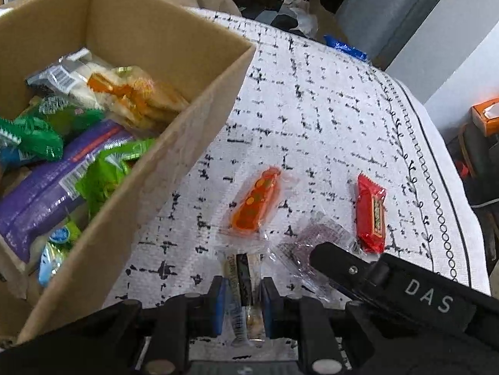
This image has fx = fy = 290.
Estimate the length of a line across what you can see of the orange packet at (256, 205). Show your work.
Physical size ≈ 3.3 cm
Edge pixels: (237, 194), (274, 216)
Size in the image = √((274 - 237)² + (216 - 194)²) = 43 px
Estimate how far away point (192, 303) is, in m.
0.098
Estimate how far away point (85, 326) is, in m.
0.073
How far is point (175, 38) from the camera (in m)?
0.171
